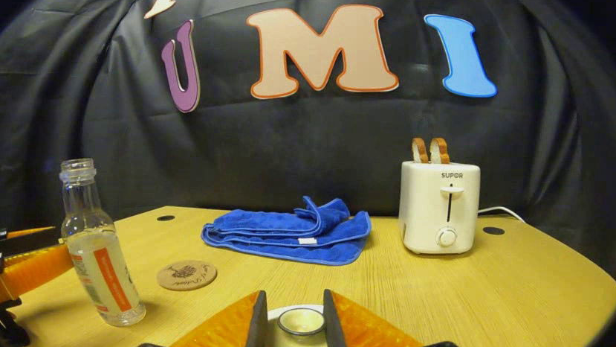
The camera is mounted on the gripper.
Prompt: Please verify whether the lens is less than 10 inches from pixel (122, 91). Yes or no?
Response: no

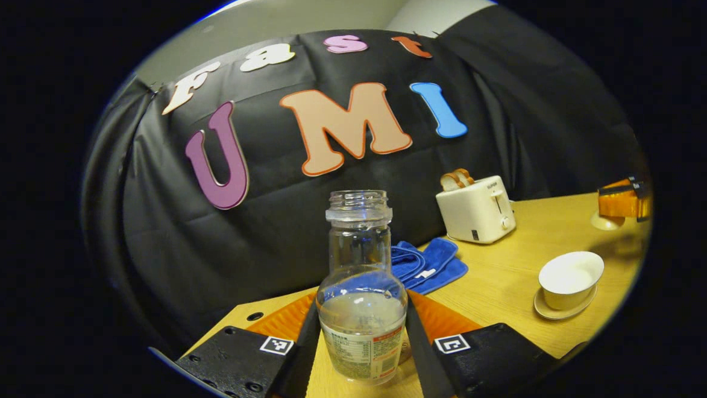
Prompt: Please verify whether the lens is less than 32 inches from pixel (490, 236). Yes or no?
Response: yes

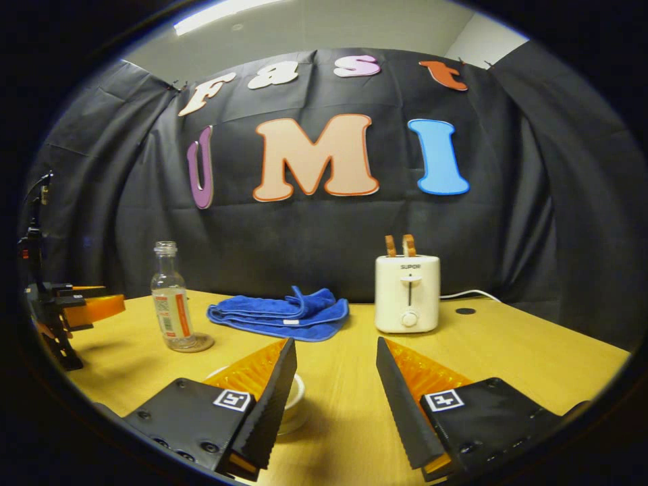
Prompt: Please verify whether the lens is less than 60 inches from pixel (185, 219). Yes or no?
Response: yes

